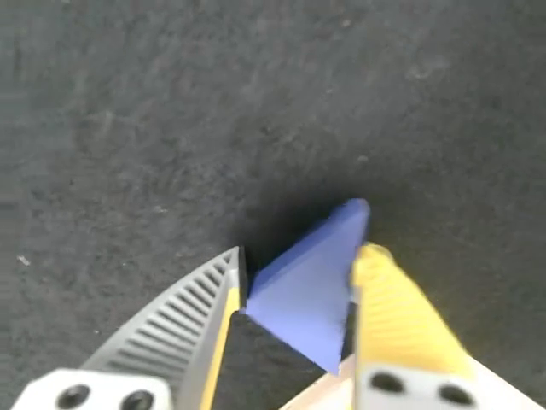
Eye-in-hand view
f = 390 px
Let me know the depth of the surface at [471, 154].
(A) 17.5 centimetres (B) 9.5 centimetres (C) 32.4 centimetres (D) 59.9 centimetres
B
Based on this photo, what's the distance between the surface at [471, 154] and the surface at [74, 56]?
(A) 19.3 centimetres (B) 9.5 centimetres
B
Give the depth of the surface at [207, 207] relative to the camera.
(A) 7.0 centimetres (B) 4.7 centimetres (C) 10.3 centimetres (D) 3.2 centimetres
C
